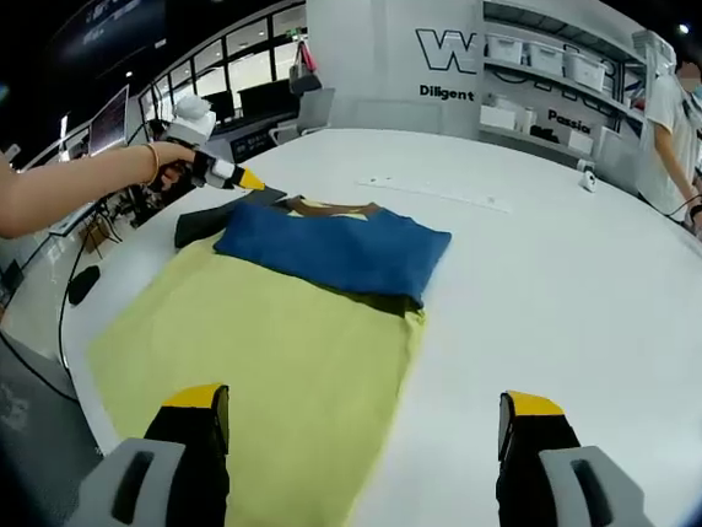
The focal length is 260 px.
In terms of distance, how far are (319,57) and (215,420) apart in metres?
2.884

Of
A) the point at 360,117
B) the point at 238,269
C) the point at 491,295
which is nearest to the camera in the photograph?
the point at 491,295

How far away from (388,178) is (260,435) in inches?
18.79

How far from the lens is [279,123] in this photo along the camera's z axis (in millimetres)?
2173

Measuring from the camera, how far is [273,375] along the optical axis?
188 millimetres

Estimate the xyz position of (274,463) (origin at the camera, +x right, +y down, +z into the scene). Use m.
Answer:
(-0.054, 0.135, 0.131)

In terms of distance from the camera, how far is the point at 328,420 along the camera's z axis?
0.157 meters

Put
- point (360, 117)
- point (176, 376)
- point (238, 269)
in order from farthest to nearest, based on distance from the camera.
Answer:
point (360, 117)
point (238, 269)
point (176, 376)

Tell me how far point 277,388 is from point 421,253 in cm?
19.8

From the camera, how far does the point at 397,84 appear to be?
6.920 ft

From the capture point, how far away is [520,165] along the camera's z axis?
61.3 centimetres

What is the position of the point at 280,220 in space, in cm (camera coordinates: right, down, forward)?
(-10.0, -6.1, 35.5)

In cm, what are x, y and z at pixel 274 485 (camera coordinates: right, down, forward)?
(-5.3, 14.5, 11.8)

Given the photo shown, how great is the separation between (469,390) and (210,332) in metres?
0.240

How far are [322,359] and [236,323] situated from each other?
9.8 cm

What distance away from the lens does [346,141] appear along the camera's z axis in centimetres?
80.8

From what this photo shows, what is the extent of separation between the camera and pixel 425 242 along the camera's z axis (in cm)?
29.7

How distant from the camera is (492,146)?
30.66 inches

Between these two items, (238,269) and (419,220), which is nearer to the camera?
(238,269)

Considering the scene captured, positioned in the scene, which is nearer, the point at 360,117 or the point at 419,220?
the point at 419,220

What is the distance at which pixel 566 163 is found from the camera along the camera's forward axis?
59.22 inches

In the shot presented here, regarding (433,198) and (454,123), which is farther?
(454,123)

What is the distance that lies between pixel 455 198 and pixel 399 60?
2.444 metres
